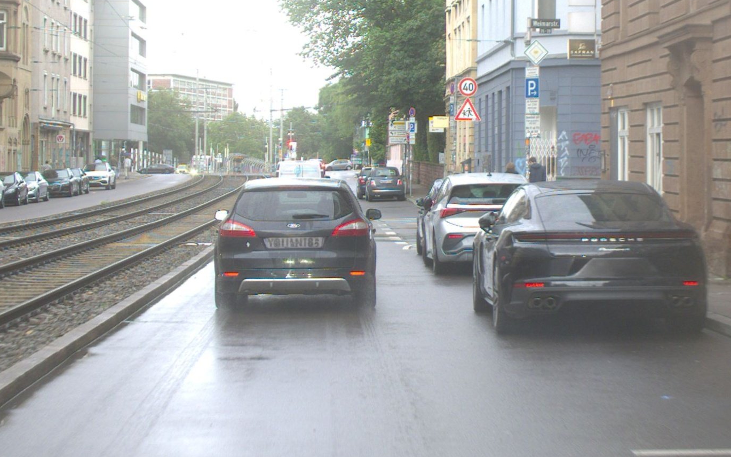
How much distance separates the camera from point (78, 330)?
16465 millimetres

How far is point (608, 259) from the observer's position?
53.1ft

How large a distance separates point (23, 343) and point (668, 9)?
63.5ft

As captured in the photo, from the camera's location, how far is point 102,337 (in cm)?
1608

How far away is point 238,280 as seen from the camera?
19.3 metres

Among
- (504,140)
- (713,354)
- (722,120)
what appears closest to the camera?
(713,354)

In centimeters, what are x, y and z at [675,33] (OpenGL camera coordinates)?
(536, 335, -3158)

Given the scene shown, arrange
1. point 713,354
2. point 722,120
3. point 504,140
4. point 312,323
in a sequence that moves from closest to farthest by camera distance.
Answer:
point 713,354 < point 312,323 < point 722,120 < point 504,140

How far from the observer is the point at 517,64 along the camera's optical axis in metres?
58.2

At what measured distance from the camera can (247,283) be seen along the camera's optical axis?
1930cm

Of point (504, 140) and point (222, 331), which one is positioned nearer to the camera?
point (222, 331)

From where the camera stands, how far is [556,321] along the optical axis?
53.2 feet

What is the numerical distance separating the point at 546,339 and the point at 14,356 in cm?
477

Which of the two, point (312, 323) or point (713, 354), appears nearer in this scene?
point (713, 354)

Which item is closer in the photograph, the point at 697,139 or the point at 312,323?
the point at 312,323

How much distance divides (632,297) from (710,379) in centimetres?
289

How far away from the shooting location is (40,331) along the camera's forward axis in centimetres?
1693

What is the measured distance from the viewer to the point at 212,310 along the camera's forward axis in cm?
1980

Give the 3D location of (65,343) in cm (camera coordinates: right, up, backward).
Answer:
(-247, -94, -1501)

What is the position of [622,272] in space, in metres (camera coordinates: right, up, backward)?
(2.26, -0.38, -16.07)

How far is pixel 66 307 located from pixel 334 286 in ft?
10.2

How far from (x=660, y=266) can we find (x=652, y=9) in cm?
1890

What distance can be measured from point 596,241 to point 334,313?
4153 millimetres
